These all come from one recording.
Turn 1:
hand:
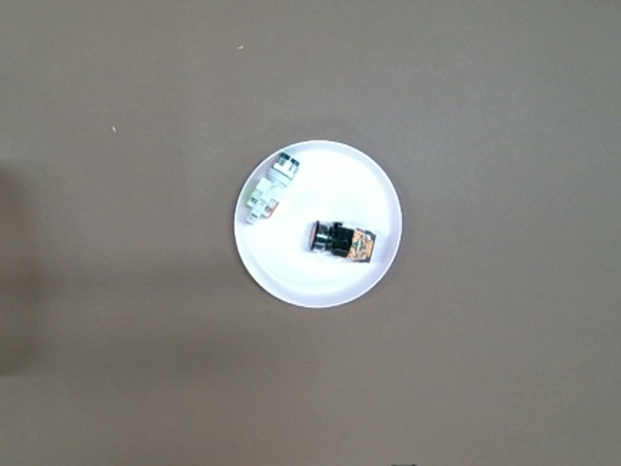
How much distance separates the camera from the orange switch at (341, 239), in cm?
Approximately 62.5 centimetres

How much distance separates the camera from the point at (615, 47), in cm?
Approximately 64.2 centimetres

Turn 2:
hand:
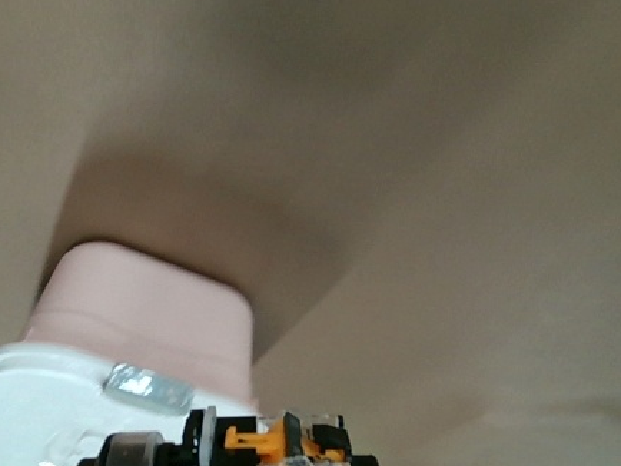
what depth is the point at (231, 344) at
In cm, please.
Approximately 48.1 centimetres

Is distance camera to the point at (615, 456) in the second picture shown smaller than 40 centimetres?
No

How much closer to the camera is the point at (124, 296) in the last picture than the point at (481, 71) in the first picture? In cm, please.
18.5 centimetres

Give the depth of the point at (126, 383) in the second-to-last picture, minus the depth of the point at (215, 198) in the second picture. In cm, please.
17.4 centimetres

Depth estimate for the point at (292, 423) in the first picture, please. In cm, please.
Approximately 64.8 centimetres

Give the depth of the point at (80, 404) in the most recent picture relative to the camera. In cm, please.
Approximately 40.8 centimetres

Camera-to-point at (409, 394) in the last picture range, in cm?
Approximately 68.7 centimetres

